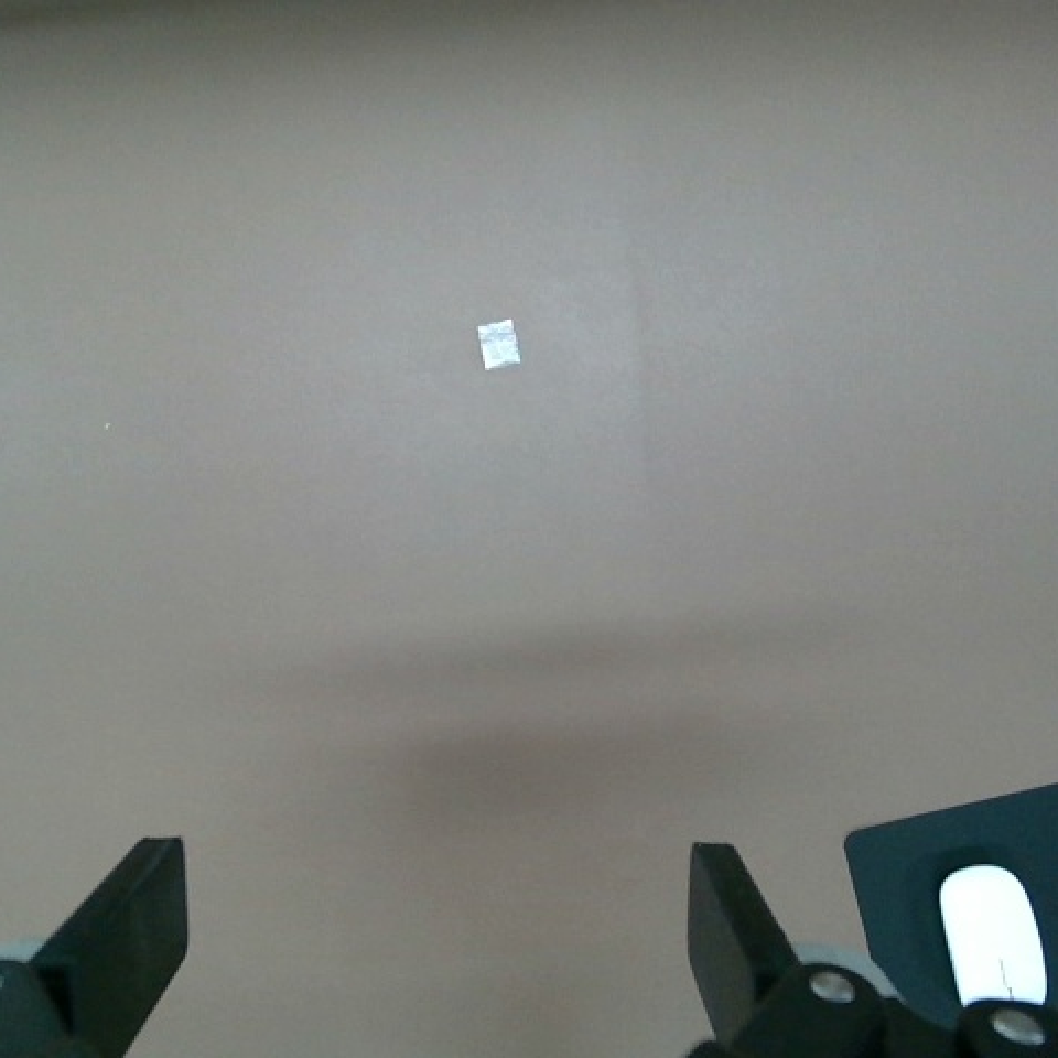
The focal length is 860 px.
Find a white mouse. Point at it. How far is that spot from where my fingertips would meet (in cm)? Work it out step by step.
Where the fingertips would meet: at (440, 861), depth ≈ 16.4 cm
White mouse: at (988, 920), depth ≈ 56.5 cm
Ahead = object depth - fingertip depth = 56.5 - 16.4 = 40.1 cm
Right of the fingertips ≈ 34.0 cm
Down from the fingertips ≈ 19.3 cm
Distance = √(ahead² + right² + down²) = √(40.1² + 34.0² + 19.3²) = 56.0 cm
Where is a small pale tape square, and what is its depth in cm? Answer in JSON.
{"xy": [494, 336], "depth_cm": 57.1}
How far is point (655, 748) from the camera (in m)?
0.589
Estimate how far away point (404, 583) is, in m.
0.589
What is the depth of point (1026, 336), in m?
0.549
